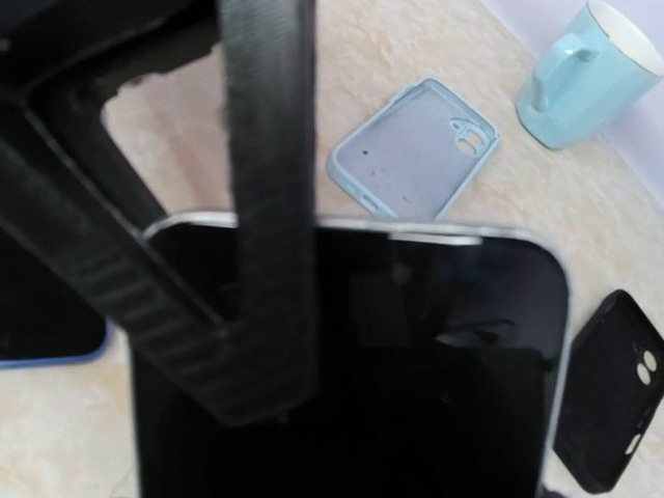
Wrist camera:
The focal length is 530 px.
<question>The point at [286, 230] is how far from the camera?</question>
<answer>0.067 m.</answer>
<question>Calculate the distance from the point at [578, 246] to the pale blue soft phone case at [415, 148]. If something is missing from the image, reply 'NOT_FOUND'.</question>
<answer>0.151 m.</answer>
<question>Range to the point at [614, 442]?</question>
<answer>0.293 m.</answer>
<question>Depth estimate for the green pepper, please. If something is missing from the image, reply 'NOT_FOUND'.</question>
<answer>NOT_FOUND</answer>
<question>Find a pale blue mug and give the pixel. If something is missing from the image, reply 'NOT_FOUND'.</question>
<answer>[581, 73]</answer>
